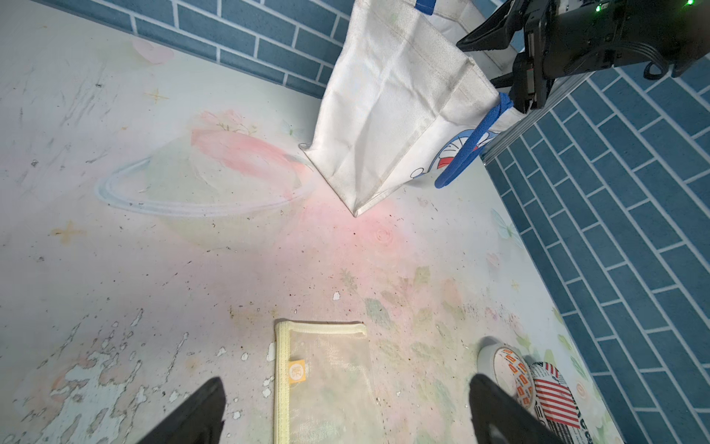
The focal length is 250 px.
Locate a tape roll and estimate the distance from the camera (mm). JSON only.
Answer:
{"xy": [484, 357], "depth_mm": 391}

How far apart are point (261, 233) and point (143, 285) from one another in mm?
132

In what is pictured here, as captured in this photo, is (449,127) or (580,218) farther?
(580,218)

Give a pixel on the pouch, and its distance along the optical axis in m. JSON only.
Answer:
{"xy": [326, 384], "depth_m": 0.285}

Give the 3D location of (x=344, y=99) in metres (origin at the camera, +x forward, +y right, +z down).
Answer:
(0.349, -0.005, -0.181)

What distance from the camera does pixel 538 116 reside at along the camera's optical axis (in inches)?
27.23

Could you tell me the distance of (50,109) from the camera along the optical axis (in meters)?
0.288

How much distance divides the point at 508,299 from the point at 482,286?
0.074m

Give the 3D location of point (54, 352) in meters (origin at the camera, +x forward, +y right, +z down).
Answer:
(0.206, -0.243, 0.088)

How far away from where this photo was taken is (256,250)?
319 mm

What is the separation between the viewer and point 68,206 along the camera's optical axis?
0.831 ft

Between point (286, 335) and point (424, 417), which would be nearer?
point (286, 335)

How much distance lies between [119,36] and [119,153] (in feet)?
0.710

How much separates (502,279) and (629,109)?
44.2 centimetres

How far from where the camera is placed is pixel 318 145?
41.4cm

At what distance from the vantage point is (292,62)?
1.603ft

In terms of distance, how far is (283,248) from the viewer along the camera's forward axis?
337 millimetres

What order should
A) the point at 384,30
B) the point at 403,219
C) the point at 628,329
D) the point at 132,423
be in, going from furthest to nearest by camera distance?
the point at 628,329 > the point at 403,219 > the point at 384,30 > the point at 132,423

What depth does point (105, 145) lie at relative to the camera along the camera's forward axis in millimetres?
297
